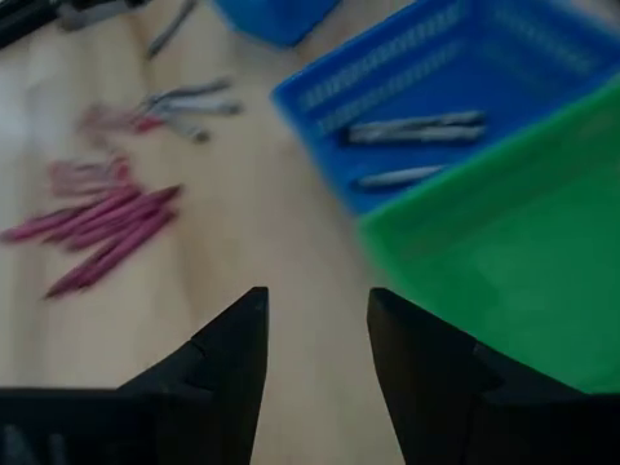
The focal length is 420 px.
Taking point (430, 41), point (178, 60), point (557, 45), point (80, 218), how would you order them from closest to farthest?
point (557, 45), point (430, 41), point (80, 218), point (178, 60)

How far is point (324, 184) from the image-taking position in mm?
282

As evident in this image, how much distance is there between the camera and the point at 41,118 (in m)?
0.410

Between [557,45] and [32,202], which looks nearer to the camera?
[557,45]

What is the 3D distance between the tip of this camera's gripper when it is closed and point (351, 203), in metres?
0.100

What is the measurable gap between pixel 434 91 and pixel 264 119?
0.126 m

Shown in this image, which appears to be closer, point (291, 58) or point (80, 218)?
point (80, 218)

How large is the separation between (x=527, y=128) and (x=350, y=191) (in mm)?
85

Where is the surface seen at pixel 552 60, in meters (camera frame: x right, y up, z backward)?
(0.135, 0.097, -0.242)

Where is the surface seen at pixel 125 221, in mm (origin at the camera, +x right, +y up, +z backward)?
(-138, 8, -304)

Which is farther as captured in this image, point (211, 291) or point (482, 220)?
point (211, 291)

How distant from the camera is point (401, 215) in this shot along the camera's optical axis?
7.83 inches

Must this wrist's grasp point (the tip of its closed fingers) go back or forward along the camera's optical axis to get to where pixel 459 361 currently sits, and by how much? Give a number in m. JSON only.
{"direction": "back", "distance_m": 0.041}

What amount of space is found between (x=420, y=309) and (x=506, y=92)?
23.3 cm

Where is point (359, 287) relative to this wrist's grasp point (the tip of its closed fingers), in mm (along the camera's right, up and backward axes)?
(25, -11, -132)

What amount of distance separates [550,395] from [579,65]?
23.1cm

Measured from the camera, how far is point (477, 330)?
0.215m

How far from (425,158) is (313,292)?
4.35 inches

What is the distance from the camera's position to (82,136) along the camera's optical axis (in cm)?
37.8

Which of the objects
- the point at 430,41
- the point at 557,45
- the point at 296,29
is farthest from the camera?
the point at 296,29

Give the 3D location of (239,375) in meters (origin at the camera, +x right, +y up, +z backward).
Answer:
(-0.011, -0.022, -0.065)

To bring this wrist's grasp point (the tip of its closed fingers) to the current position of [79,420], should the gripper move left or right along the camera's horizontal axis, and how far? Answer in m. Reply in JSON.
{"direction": "left", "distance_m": 0.022}

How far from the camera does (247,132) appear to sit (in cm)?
32.4

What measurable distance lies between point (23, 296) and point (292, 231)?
214 millimetres

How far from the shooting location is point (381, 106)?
0.294 m

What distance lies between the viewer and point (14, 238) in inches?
13.07

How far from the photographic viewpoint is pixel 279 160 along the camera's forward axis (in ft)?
0.990
